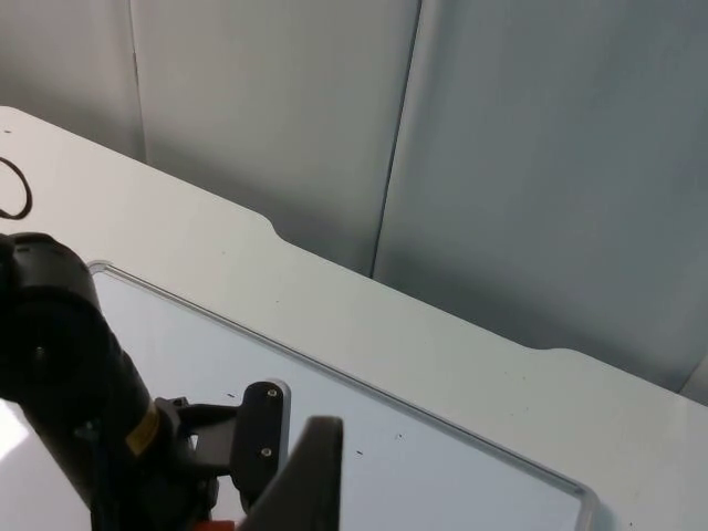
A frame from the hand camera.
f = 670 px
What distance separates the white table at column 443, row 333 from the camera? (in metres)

Estimated at 0.776 meters.

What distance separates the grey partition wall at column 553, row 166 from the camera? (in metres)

Estimated at 0.695 meters.

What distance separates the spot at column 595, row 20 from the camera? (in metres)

Estimated at 0.596 meters.

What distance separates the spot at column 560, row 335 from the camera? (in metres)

Estimated at 0.817 meters.

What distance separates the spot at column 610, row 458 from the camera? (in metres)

Estimated at 0.675 meters.

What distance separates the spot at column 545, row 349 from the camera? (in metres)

Estimated at 0.838 meters.

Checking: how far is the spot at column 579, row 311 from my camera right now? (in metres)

Its depth is about 0.783 meters.

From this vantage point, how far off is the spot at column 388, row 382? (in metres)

About 0.709 meters.

